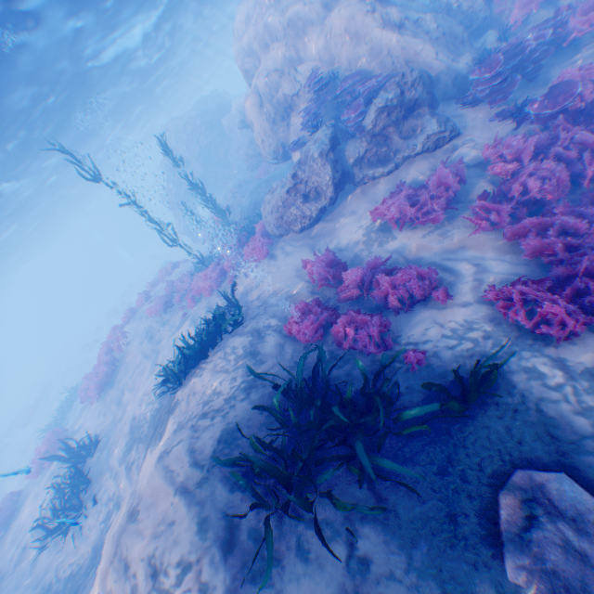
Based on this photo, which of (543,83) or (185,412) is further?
(543,83)

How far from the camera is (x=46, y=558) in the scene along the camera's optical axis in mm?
9297

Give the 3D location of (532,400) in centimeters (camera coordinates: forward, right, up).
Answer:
(384, 304, -134)

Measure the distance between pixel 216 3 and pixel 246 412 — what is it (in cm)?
3160

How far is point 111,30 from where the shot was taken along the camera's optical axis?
589 inches

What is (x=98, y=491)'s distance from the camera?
9.92 metres

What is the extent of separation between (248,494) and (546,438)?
3784mm

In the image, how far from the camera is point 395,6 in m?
10.6

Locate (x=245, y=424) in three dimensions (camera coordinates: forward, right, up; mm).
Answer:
(5016, -870, -2155)

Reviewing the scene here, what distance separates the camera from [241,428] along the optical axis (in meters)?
4.96

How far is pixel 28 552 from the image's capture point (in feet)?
32.2

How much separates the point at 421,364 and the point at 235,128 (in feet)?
87.5

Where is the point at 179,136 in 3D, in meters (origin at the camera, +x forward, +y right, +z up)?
(29.09, -11.50, 15.68)

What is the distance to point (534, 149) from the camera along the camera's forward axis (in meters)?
6.71

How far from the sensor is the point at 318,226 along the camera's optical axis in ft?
35.9

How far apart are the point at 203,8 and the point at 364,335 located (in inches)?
1142

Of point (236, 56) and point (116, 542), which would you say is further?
point (236, 56)

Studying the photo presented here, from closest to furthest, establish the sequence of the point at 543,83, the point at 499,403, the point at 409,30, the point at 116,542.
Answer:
the point at 499,403, the point at 116,542, the point at 543,83, the point at 409,30

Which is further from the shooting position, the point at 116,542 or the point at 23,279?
the point at 23,279

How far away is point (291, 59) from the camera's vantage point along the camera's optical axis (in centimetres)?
1309

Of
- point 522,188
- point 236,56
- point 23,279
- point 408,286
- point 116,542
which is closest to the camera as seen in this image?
point 116,542

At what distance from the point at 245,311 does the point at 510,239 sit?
23.4 feet

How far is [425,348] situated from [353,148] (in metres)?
7.50
